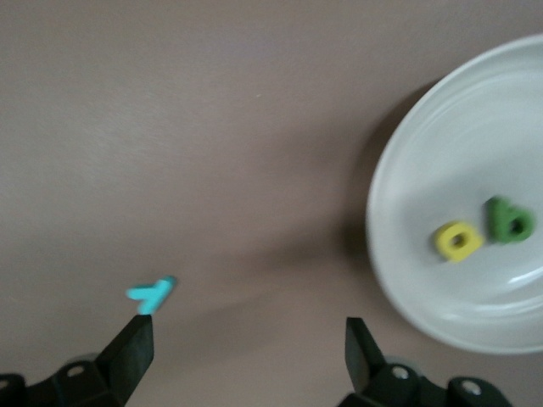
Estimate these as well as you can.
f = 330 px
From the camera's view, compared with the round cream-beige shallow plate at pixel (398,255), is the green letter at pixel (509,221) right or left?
right

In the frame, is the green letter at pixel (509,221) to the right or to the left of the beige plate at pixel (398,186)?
right

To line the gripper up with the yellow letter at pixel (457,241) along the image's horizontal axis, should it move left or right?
right

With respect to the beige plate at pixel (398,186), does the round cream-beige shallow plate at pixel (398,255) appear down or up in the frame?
down

